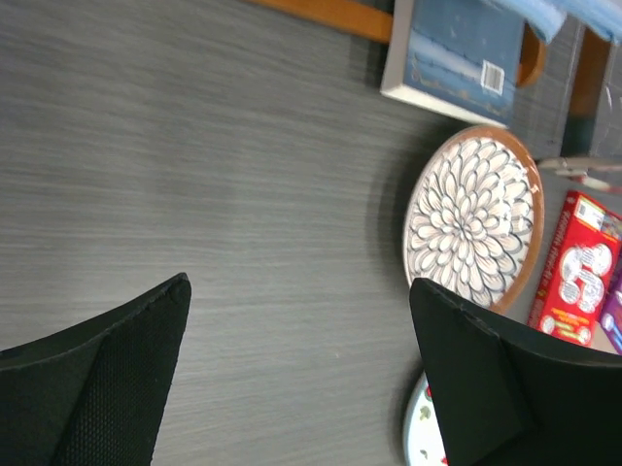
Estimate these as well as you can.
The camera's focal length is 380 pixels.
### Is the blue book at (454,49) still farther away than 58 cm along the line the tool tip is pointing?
no

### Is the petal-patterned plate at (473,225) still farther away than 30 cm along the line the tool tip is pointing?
no

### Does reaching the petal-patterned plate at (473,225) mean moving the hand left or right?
right

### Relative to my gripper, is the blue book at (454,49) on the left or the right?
right

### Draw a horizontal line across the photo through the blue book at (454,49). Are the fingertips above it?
no

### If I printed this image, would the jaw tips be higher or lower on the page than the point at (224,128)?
lower

